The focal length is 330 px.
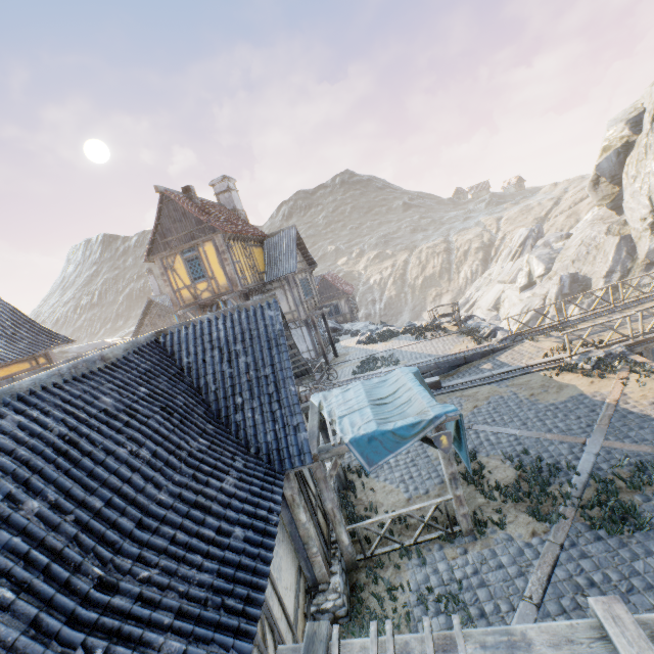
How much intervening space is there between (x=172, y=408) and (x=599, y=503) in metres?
9.08

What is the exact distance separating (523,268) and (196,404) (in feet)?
150

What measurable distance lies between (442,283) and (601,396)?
5383cm

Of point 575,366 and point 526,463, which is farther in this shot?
point 575,366

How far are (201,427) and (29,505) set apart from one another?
2814 millimetres

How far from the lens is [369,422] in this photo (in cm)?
728

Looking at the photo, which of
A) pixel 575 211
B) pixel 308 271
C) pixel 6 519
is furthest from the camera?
pixel 575 211

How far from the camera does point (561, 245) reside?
39844mm

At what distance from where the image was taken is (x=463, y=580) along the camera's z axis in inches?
256

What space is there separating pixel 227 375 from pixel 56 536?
3.99 m

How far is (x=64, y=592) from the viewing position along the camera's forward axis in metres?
2.91

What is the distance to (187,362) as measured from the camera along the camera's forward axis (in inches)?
290

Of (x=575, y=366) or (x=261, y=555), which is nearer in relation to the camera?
(x=261, y=555)

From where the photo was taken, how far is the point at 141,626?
2.94 m

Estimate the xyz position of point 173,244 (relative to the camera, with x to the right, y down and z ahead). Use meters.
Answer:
(-8.16, -4.37, 17.36)

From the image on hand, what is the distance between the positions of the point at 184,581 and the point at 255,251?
1927cm

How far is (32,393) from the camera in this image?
14.5 feet

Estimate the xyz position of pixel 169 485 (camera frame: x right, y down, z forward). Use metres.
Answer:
(-2.17, 2.18, 4.50)

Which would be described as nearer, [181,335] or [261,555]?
[261,555]

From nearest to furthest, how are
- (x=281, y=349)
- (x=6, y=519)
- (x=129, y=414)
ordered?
(x=6, y=519), (x=129, y=414), (x=281, y=349)

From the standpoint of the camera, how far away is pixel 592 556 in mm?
6199

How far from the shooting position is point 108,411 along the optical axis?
4.93 meters

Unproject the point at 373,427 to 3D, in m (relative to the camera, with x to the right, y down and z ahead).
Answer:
(1.00, 2.17, 7.04)
